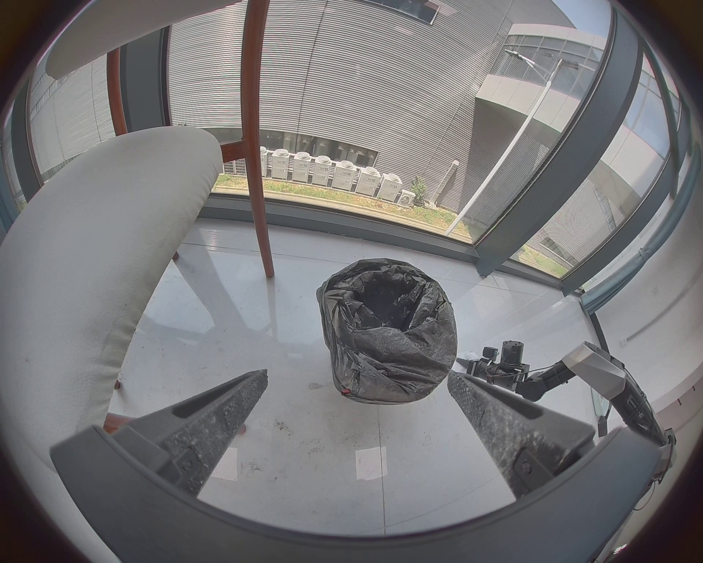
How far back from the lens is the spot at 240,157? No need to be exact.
Close to 23 centimetres.
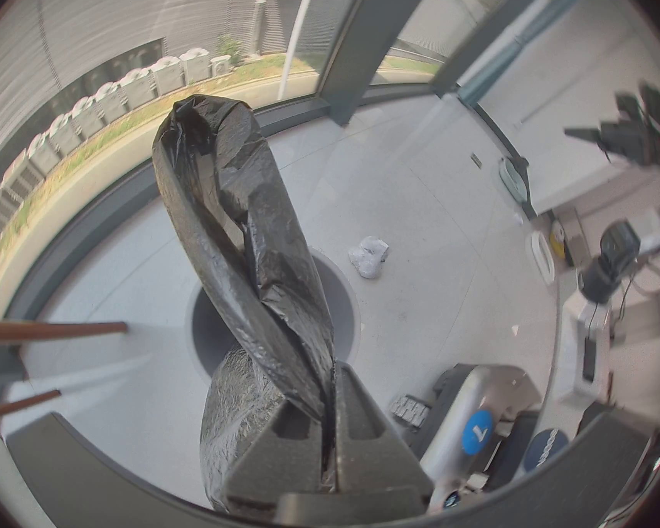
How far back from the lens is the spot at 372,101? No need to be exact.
Close to 85 centimetres.
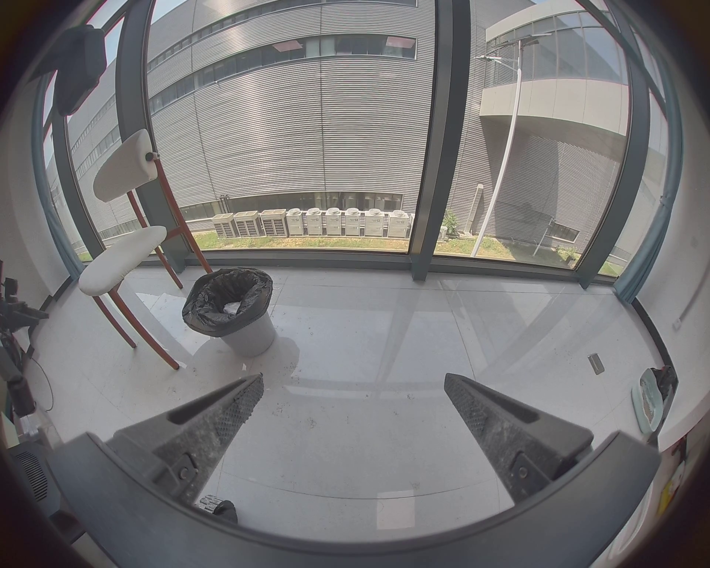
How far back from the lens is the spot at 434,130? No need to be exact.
Close to 58 centimetres.
